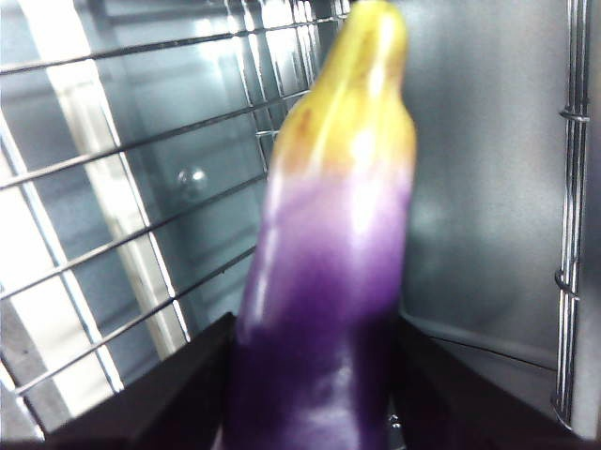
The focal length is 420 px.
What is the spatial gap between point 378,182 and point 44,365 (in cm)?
16.2

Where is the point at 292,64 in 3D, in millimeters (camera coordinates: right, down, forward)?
(-10, -99, 264)

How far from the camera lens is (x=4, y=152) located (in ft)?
0.498

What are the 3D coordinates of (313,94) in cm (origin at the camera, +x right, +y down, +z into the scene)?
(0.1, -3.1, 10.2)

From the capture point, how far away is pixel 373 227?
0.095 m

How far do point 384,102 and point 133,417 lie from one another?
8.1 centimetres

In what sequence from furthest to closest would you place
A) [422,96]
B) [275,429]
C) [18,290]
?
[422,96] → [18,290] → [275,429]

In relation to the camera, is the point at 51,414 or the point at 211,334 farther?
the point at 51,414

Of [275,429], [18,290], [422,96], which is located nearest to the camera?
[275,429]

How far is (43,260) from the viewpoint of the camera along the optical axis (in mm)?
168

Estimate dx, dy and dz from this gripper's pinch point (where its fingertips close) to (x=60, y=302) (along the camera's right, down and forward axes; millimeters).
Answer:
(-103, 3, 52)

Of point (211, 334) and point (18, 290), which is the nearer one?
point (211, 334)

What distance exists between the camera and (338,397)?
0.091 metres

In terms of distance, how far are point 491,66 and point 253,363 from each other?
0.199m

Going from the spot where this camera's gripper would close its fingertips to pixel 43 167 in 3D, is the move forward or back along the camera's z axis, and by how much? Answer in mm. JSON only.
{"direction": "forward", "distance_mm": 40}

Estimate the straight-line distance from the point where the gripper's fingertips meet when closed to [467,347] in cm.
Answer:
19.5

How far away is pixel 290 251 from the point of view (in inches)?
3.70

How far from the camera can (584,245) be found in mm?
166

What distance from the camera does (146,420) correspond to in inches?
2.79

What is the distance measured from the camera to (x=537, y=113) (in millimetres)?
214

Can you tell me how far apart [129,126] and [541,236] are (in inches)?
8.54

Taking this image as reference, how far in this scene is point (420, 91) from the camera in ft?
0.798

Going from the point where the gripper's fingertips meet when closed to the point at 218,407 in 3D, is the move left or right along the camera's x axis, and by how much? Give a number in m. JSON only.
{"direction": "left", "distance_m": 0.023}

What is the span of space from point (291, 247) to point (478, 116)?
0.178 meters

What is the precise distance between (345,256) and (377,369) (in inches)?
1.05

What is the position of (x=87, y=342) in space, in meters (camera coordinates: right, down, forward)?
(-0.097, 0.052, 0.187)

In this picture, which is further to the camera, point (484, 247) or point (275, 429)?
point (484, 247)
